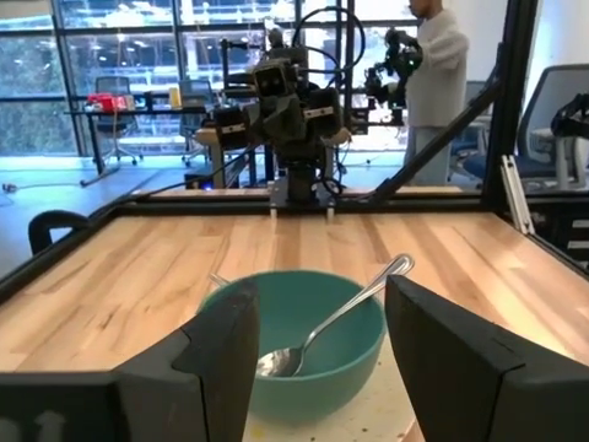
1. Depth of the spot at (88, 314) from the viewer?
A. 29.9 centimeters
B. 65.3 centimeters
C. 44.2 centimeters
C
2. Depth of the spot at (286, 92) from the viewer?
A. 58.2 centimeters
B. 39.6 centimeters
A
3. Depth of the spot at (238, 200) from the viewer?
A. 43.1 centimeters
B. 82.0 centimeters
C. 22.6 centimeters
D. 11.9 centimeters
B
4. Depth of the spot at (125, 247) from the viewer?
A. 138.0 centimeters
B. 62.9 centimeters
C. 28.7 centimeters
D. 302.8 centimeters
B
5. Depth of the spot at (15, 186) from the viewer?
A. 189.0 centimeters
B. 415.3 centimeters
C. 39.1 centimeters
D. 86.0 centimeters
B
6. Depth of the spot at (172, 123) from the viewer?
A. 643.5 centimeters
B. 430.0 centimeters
B
